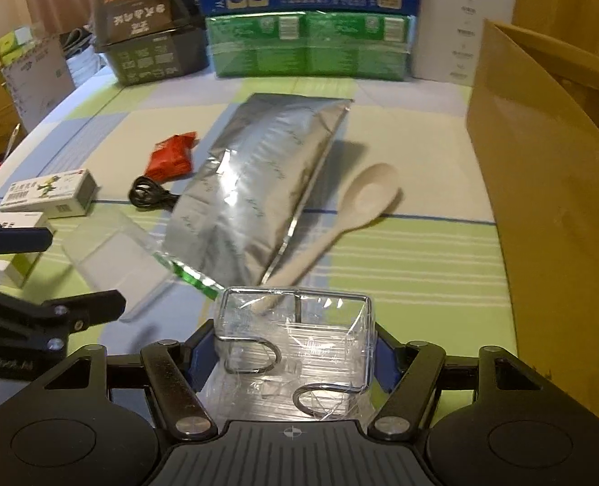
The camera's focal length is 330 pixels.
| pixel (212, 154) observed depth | 231 mm |
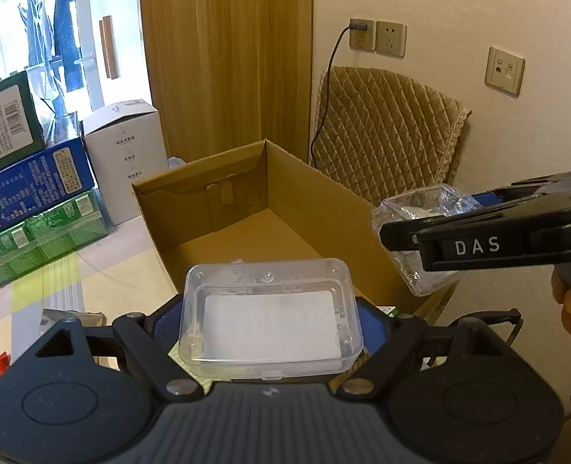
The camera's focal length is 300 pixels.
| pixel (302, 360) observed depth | 114 mm |
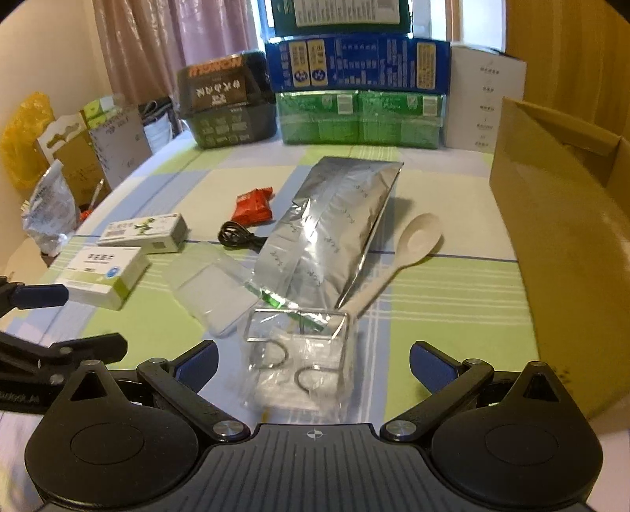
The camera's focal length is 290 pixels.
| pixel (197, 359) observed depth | 107 mm |
